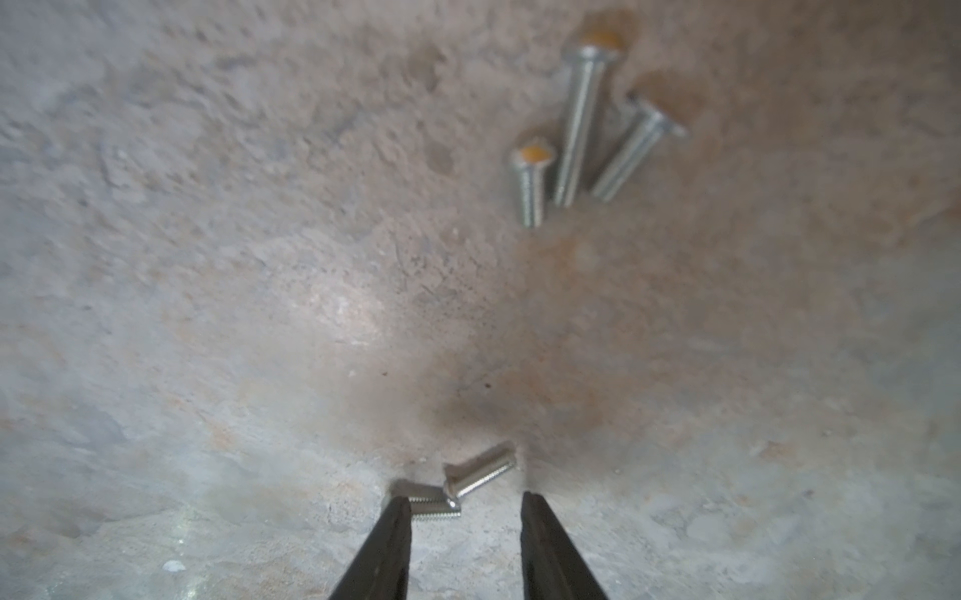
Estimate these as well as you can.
| the stray screw at (655, 123) L-R distance from jaws (cm; count left as positive) | -3.2 |
| fingers-to-stray screw at (655, 123) vertical offset, gripper frame (cm; positive means up) | +9.0 |
